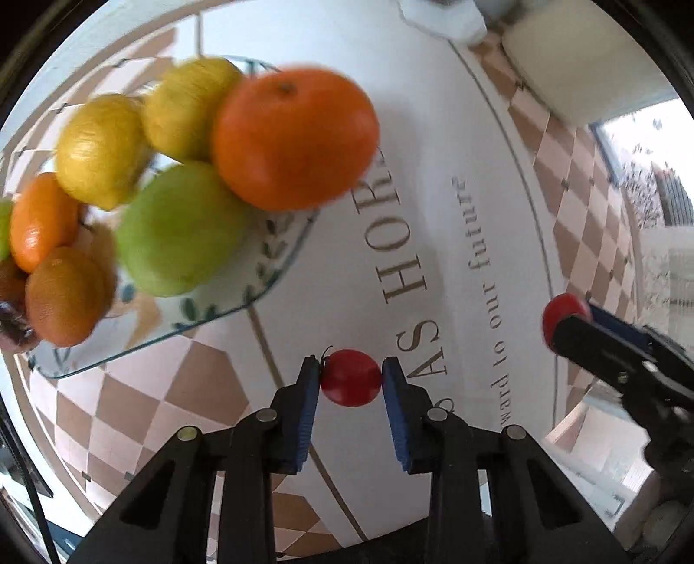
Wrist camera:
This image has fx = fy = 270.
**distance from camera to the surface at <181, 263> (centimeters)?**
Roughly 8.6 centimeters from the viewpoint.

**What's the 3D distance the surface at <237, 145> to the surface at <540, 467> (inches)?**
They're about 5.2 inches apart.

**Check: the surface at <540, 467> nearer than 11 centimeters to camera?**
yes

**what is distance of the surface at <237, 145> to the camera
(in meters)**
The depth is 0.071 meters.

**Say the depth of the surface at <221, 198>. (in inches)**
Maybe 3.5 inches.

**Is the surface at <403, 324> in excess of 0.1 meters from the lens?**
yes

